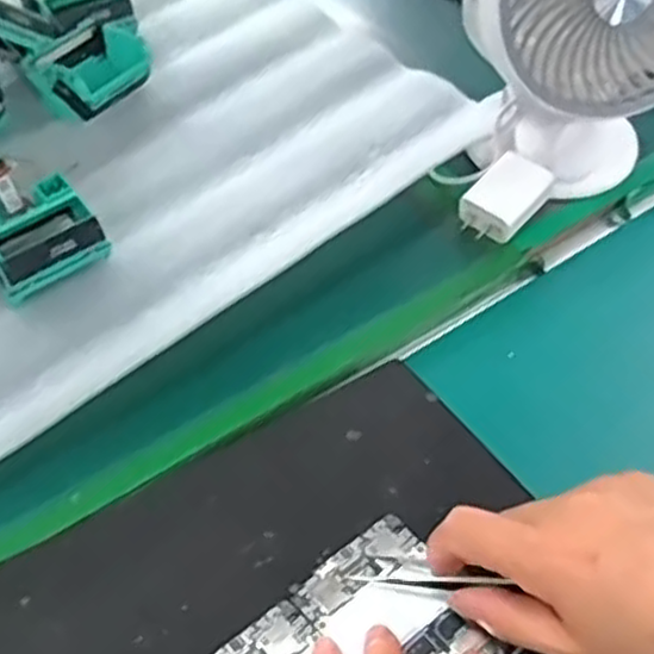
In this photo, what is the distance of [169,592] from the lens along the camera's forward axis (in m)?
0.380

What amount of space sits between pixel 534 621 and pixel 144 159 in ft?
1.351

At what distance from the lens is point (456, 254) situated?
1.827 feet

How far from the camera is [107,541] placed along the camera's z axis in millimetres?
396

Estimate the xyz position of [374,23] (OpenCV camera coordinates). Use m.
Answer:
(0.044, -0.280, 0.882)

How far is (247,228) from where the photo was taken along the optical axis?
0.552 metres

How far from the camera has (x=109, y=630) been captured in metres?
0.366

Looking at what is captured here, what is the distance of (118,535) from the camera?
1.310 feet

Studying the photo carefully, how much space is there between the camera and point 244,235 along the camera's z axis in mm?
546

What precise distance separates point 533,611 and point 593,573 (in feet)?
0.128

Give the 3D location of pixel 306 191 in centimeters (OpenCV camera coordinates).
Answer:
(-1.3, -8.3, 57.2)

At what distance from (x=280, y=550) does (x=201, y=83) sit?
15.41 inches

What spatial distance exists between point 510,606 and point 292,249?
0.882ft

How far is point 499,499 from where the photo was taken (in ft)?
1.397

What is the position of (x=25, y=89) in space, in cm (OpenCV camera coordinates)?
(-21.1, -16.1, 63.0)

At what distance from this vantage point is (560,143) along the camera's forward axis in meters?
0.591

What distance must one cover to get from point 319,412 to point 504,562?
0.526ft

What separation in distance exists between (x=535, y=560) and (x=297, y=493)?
0.141m
